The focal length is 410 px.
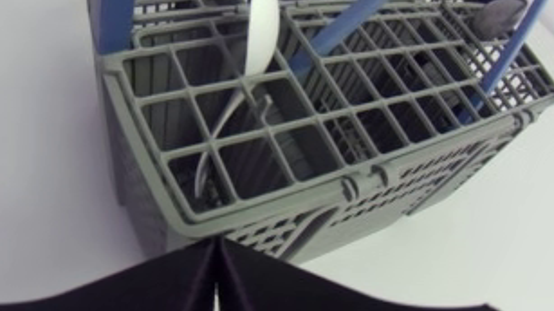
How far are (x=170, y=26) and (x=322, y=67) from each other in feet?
0.176

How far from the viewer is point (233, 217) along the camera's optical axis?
0.328ft

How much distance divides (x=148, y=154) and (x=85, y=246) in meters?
0.130

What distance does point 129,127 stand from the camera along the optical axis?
10.4cm

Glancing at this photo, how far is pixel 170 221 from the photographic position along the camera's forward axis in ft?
0.307

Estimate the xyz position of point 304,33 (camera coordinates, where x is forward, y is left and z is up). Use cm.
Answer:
(14.7, -1.1, 4.5)

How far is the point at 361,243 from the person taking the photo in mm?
246

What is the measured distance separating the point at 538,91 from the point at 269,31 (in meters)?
0.150

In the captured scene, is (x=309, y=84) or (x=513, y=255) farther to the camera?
(x=513, y=255)

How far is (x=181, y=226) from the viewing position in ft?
0.307

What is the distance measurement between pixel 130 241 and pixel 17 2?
0.234 meters

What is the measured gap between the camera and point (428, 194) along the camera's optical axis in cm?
22.2

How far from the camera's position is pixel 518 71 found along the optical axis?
0.180 m

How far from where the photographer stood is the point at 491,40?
0.186 metres

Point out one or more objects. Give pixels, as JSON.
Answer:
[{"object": "basket", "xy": [257, 197]}]

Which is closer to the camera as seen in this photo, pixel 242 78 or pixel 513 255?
pixel 242 78

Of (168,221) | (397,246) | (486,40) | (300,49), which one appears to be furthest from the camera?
(397,246)

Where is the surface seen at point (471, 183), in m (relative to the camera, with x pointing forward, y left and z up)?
(0.300, -0.155, -0.023)
